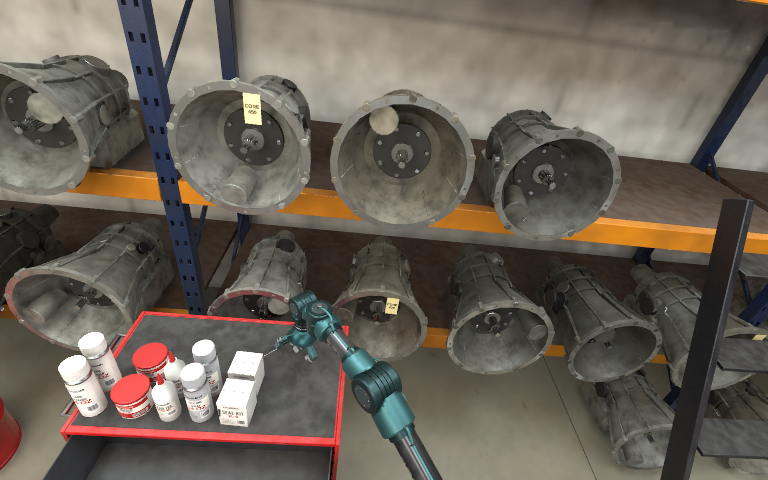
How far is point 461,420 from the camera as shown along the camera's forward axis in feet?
7.713

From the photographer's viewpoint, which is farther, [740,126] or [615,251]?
[615,251]

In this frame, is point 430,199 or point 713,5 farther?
point 713,5

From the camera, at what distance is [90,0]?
193.3 centimetres

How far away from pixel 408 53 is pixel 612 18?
1067mm

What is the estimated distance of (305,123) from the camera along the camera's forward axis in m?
1.508

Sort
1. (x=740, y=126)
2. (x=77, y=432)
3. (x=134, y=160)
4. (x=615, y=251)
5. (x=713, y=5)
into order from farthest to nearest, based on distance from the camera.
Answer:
(x=615, y=251)
(x=740, y=126)
(x=713, y=5)
(x=134, y=160)
(x=77, y=432)

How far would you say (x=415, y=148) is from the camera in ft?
4.542

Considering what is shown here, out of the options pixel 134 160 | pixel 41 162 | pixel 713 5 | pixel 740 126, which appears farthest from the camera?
pixel 740 126

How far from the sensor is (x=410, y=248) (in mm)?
2645

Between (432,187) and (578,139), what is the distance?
20.20 inches

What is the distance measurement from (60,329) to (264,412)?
1135 mm

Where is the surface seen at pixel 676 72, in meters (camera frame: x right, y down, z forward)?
(1.637, -0.937, 2.170)

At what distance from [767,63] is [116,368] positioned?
129.91 inches

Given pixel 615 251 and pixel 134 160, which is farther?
pixel 615 251

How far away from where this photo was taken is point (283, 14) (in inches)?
77.97

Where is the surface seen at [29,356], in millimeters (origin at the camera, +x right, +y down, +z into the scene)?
(-2148, 706, 2351)

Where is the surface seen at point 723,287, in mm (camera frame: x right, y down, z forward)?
(1278, 179, 1460)

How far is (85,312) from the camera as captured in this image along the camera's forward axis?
5.774 feet

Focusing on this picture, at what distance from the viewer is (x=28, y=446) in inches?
76.72

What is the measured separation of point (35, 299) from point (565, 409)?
2.895 m

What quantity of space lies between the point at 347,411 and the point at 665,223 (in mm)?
1921

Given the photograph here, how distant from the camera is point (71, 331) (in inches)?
67.05
